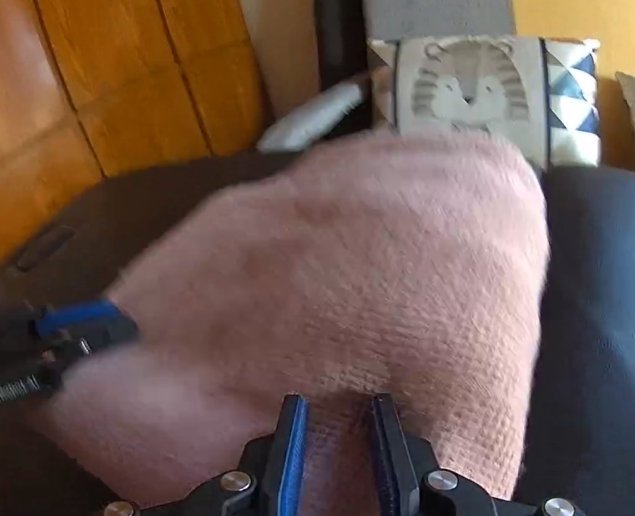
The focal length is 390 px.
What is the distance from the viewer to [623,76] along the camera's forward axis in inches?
21.93

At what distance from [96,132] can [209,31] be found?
53.8 cm

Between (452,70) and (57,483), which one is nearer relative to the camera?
(57,483)

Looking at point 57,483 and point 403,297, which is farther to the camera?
point 57,483

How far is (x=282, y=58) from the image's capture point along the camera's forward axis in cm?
128.2

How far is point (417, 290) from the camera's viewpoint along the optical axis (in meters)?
0.139

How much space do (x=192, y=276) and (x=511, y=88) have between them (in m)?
0.717

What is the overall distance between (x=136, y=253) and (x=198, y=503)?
1.294ft

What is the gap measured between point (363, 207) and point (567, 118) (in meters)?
0.678

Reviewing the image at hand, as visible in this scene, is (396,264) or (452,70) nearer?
(396,264)

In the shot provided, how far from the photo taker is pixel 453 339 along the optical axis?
120 millimetres

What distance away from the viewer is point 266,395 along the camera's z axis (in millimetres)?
139

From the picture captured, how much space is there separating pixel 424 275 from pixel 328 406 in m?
0.060

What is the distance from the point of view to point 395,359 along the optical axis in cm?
12.2

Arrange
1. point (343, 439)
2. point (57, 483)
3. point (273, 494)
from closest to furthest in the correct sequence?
point (273, 494)
point (343, 439)
point (57, 483)

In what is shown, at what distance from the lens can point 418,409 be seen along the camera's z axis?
108 mm

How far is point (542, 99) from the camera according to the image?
62.2 cm

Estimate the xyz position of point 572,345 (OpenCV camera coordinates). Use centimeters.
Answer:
(14.3, 4.6, 18.0)

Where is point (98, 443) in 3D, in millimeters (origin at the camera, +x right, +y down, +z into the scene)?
(-108, 85, 149)

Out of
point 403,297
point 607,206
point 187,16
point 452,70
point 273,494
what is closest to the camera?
point 273,494

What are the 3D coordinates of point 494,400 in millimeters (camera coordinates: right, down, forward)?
(55, 43, 106)

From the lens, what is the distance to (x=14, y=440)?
0.728 feet
